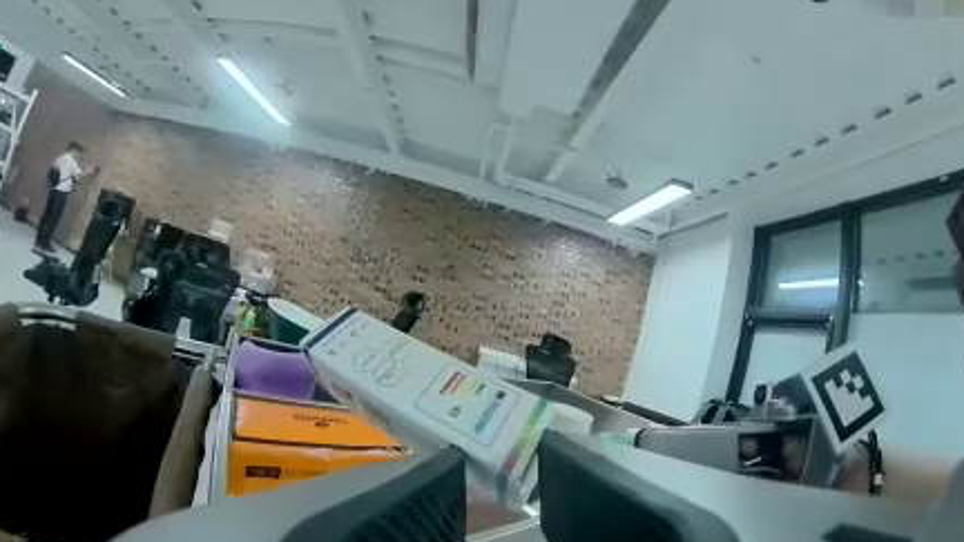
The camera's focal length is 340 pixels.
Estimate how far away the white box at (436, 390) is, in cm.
11.8
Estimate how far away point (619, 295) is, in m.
4.000
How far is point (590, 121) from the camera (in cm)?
234.3
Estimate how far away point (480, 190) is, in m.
3.872
